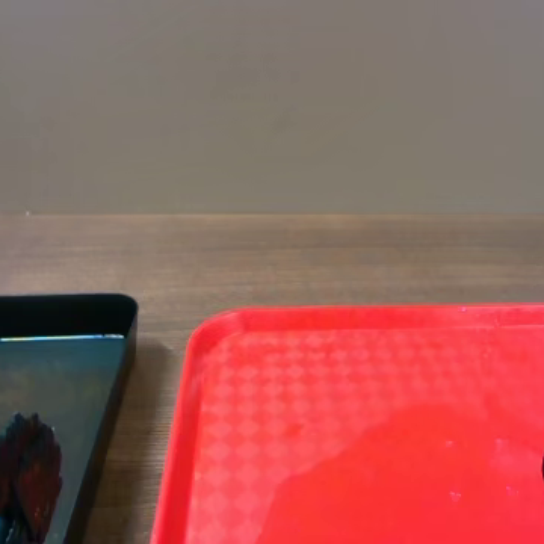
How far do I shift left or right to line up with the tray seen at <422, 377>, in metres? Just about 0.088 metres right.
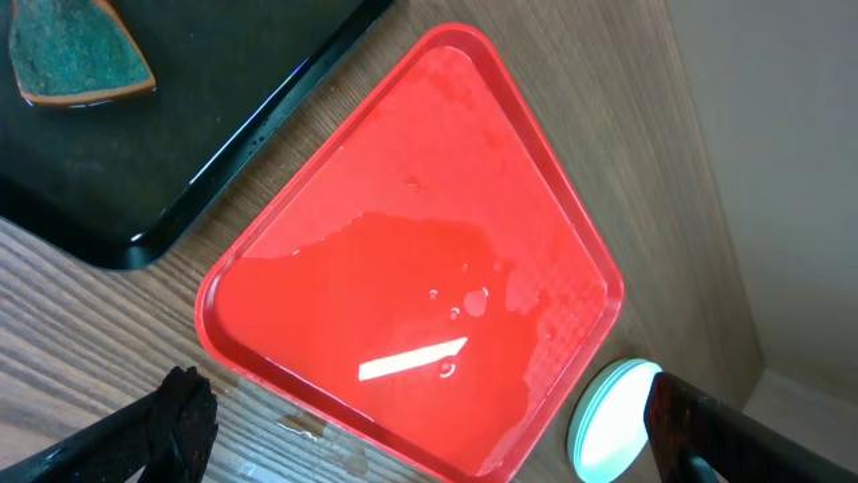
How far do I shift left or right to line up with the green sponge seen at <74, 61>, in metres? Just about 0.161 metres left.
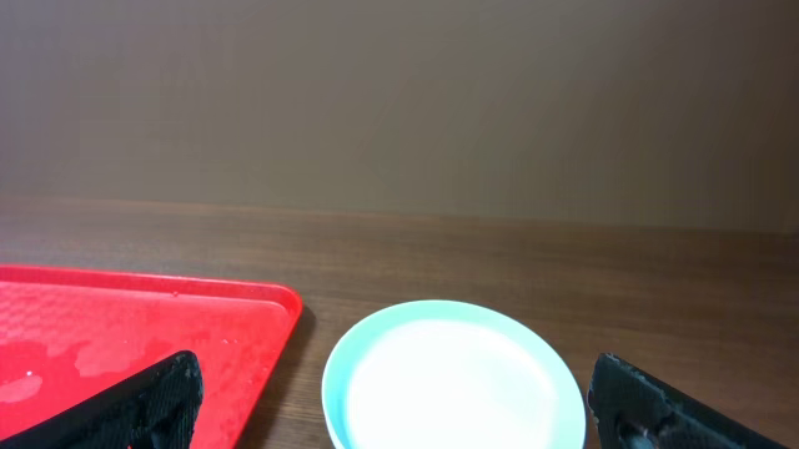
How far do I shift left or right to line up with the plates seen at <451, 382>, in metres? Just about 0.042 metres right.
